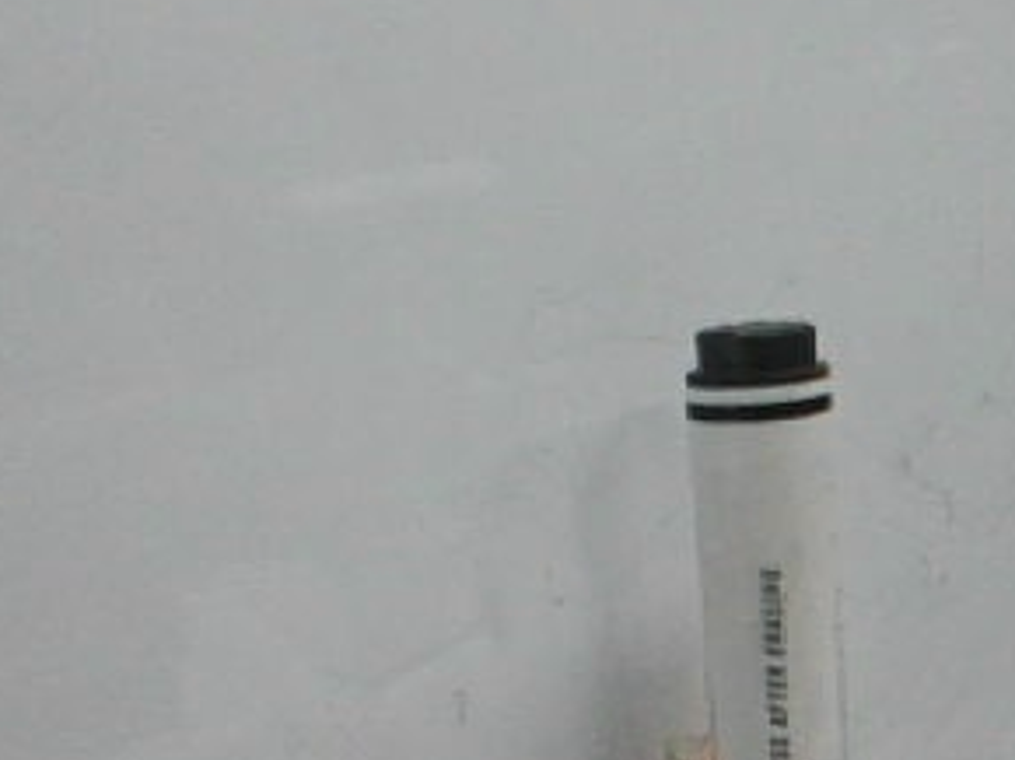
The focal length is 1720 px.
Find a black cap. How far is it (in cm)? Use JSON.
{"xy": [736, 355], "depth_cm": 17.4}
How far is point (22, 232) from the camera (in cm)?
15.9
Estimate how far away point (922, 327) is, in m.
0.213
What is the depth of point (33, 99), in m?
0.158
